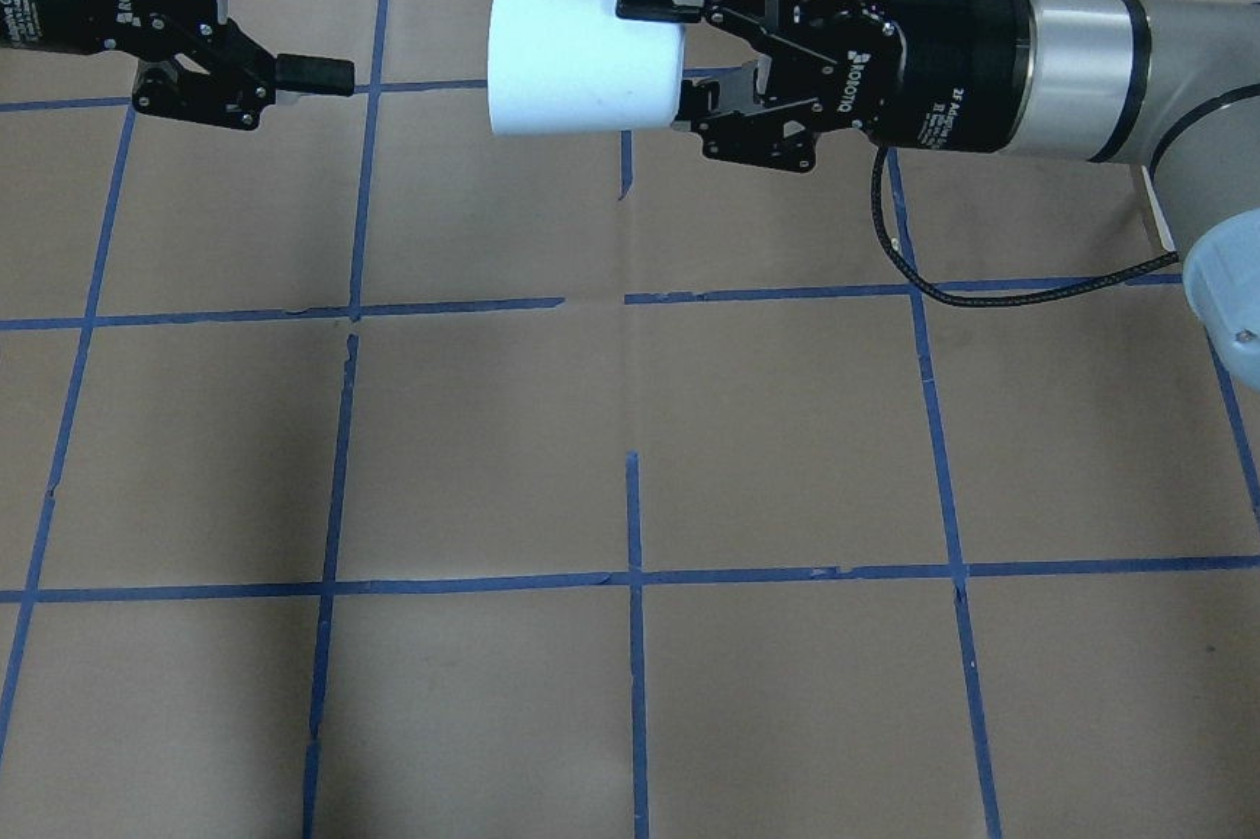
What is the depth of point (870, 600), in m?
0.769
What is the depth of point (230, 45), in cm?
48.8
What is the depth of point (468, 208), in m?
0.931
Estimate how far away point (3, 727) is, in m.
0.764
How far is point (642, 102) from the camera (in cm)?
45.8
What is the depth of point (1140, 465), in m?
0.800
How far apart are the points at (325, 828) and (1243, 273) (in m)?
0.675
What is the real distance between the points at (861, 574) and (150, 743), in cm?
54.6
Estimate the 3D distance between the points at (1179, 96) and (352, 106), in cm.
74.9
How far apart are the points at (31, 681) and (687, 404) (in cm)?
55.0
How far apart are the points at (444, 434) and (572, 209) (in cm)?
23.5
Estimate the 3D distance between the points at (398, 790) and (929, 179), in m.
0.667
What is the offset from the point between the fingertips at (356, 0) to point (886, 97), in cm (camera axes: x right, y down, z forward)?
24.3, 5.5, -3.7
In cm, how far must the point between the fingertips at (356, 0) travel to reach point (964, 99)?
28.5
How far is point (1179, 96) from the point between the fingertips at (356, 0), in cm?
37.1
